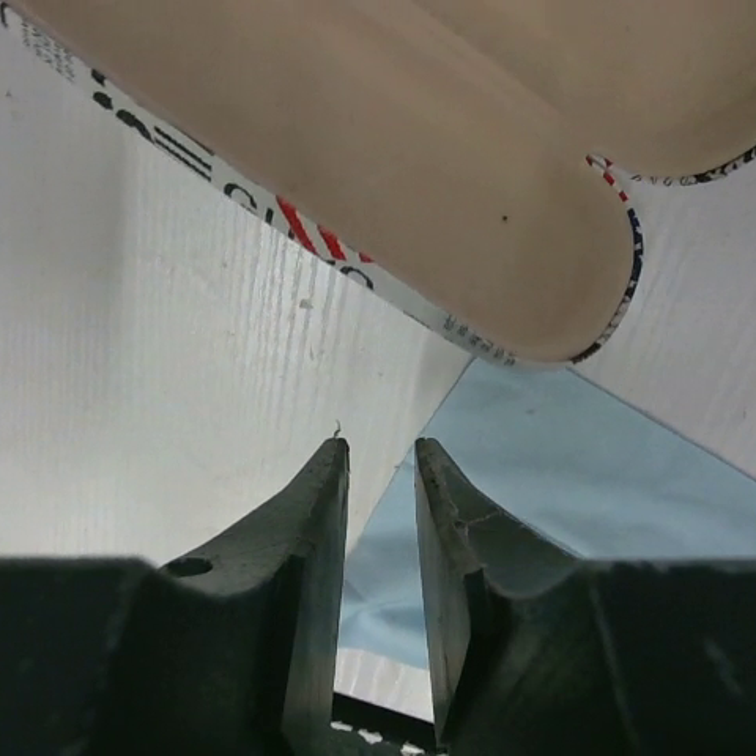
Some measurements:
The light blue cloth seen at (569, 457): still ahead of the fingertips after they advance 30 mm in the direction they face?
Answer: no
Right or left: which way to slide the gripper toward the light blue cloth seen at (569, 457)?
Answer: right
